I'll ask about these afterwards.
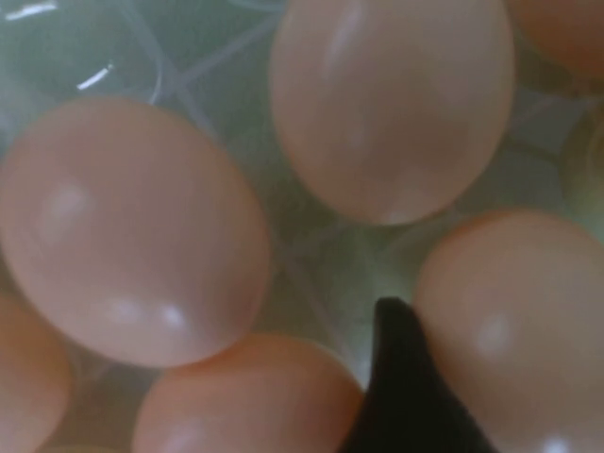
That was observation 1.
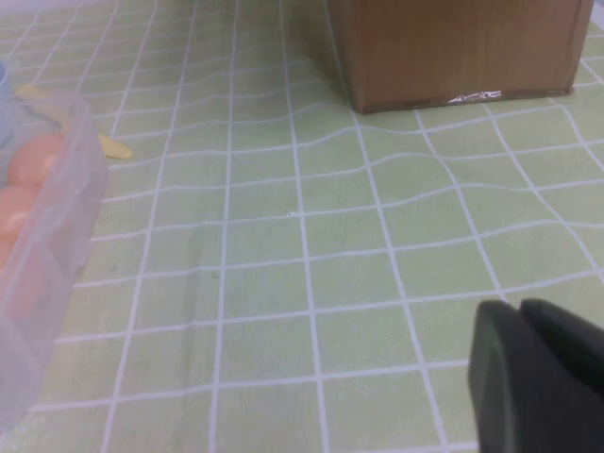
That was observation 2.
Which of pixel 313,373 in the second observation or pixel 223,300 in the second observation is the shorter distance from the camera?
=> It's pixel 313,373 in the second observation.
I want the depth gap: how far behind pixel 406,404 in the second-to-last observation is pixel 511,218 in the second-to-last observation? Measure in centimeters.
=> Pixel 511,218 in the second-to-last observation sits 3.4 cm further back.
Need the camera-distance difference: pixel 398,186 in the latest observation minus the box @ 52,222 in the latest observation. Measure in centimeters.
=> Approximately 7.1 cm.
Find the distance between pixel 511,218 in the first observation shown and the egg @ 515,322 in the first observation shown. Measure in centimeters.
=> Around 2.2 cm.
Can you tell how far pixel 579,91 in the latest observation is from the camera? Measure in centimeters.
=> Depth: 42.1 cm.
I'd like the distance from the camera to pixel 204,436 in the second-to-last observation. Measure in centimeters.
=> Roughly 10.9 cm.
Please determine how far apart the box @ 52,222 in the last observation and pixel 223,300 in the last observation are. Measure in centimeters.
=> Around 9.5 cm, point to point.
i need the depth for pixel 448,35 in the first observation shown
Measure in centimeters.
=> Maybe 9.4 cm.
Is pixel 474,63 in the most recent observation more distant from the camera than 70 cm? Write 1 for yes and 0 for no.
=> 0
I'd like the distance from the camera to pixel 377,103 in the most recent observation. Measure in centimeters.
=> Approximately 42.7 cm.
